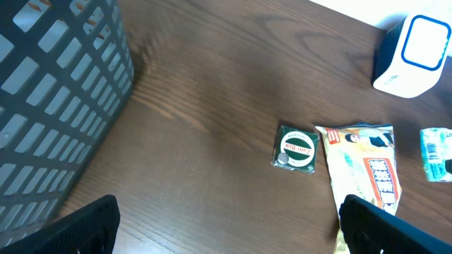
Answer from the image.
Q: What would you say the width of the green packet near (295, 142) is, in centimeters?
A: about 6.4 cm
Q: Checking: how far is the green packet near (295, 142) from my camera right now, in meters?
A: about 0.359 m
